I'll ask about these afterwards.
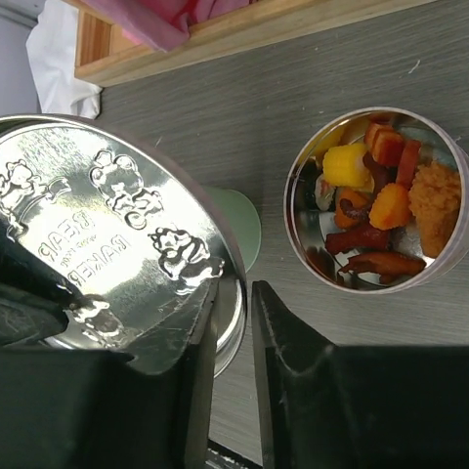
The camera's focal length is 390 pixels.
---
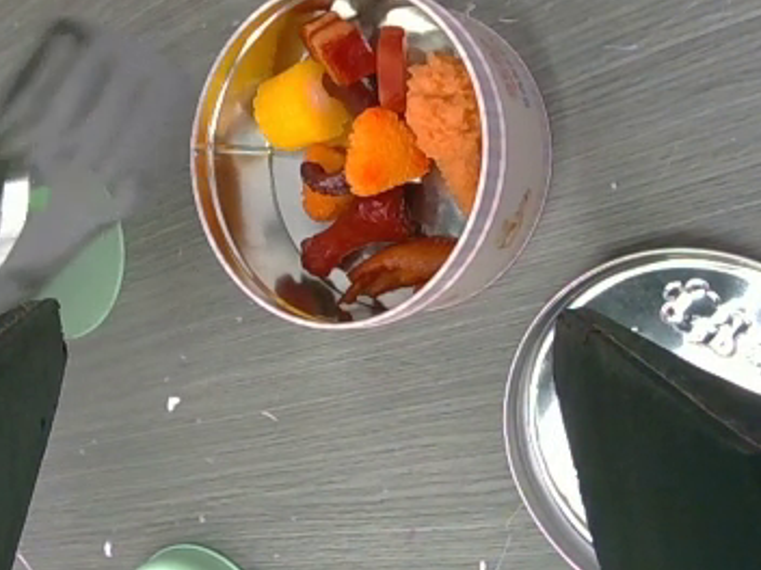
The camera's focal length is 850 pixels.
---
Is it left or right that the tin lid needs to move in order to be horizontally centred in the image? Left.
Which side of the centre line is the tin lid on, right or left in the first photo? Left.
